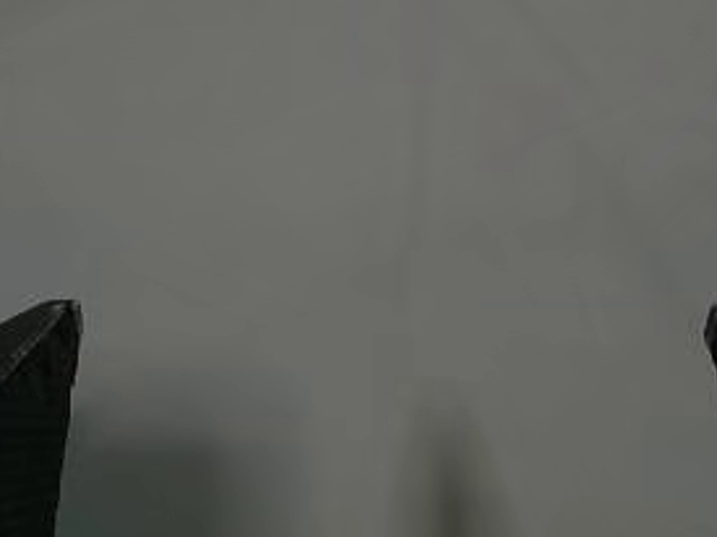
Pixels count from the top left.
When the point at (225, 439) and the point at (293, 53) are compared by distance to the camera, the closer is the point at (225, 439).
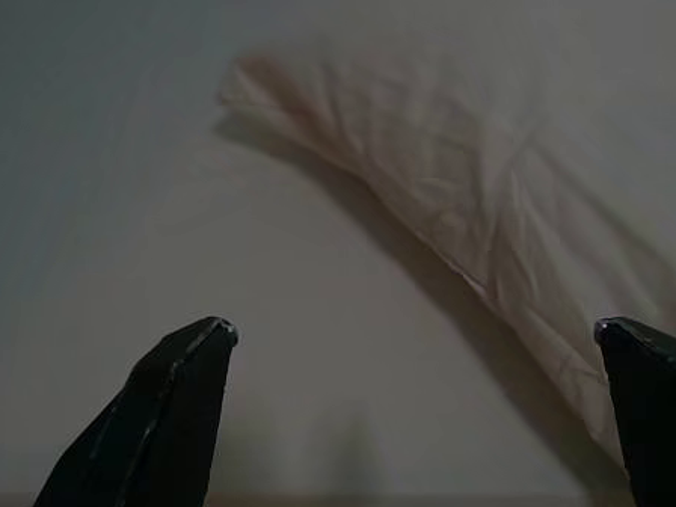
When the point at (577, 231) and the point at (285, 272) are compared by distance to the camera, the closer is the point at (577, 231).
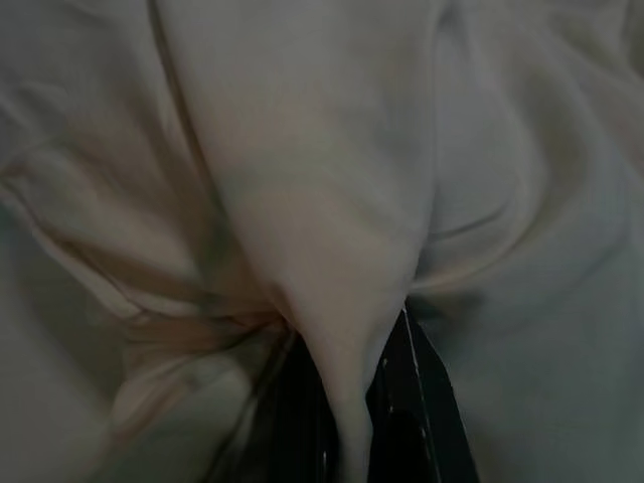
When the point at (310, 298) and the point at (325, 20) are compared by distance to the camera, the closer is the point at (310, 298).
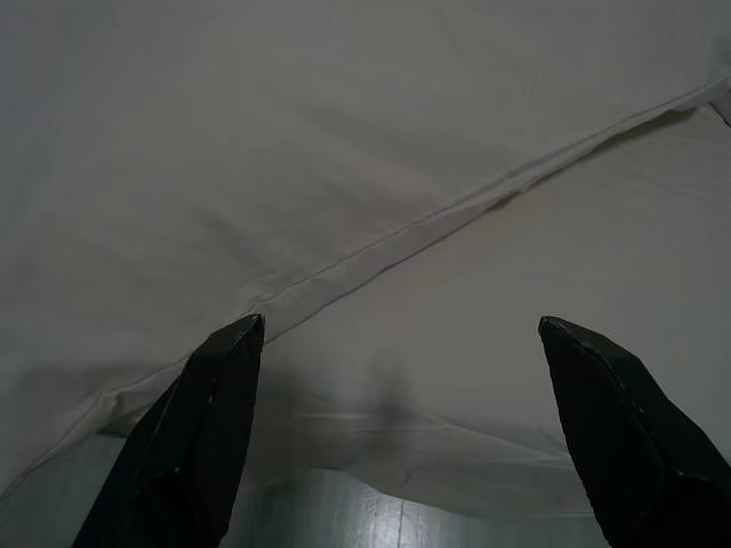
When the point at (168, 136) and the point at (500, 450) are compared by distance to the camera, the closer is the point at (168, 136).
